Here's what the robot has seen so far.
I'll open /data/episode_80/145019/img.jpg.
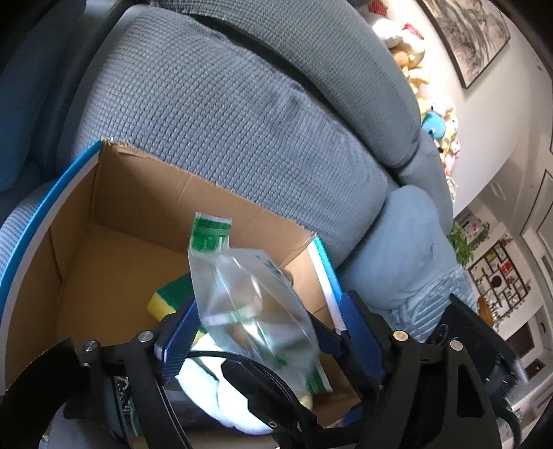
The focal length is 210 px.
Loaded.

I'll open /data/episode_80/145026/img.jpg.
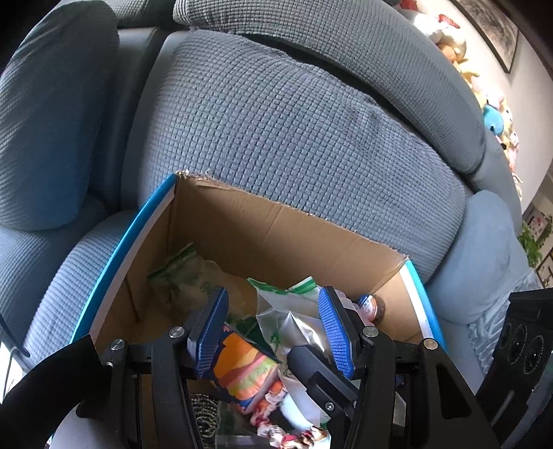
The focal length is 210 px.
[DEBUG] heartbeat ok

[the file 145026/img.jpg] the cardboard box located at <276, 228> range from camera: 225 millimetres
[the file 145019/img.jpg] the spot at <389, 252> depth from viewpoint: 460 millimetres
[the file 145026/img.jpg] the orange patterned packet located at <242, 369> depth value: 132 millimetres
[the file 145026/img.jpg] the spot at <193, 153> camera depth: 188 millimetres
